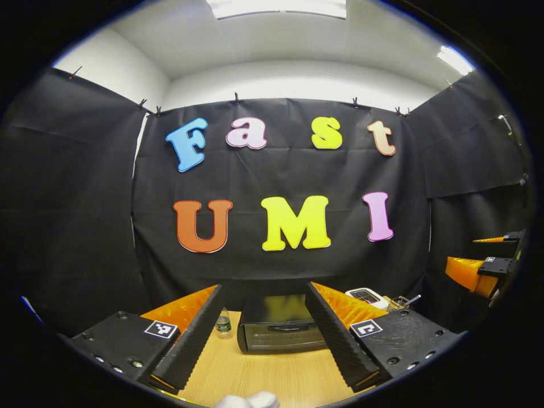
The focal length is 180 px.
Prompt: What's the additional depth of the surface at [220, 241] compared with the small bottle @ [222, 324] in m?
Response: Seen from the camera, the surface at [220, 241] lies further off than the small bottle @ [222, 324] by about 0.364 m.

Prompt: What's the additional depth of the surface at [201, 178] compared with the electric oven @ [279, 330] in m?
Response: Seen from the camera, the surface at [201, 178] lies further off than the electric oven @ [279, 330] by about 0.515 m.

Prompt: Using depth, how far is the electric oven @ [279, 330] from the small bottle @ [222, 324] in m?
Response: The small bottle @ [222, 324] lies at a distance from the electric oven @ [279, 330] of about 0.222 m.

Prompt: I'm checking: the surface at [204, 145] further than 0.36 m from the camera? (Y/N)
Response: Y

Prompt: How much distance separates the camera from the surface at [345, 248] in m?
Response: In camera coordinates, the surface at [345, 248] has a depth of 0.811 m.

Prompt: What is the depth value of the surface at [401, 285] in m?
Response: The surface at [401, 285] has a depth from the camera of 0.740 m.

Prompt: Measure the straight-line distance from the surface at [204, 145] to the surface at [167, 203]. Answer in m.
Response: Straight-line distance, the surface at [204, 145] to the surface at [167, 203]: 0.404 m.

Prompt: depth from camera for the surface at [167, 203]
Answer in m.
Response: Measured from the camera, the surface at [167, 203] is 0.812 m away.

